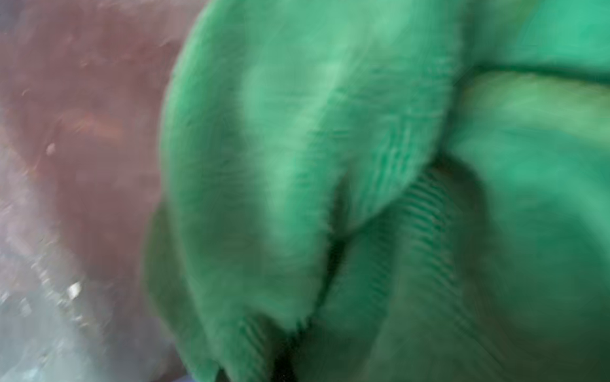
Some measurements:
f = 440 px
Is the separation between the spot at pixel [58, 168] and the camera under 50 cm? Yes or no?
yes

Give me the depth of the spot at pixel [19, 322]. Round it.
26 cm

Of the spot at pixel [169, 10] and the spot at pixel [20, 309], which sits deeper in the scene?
the spot at pixel [20, 309]

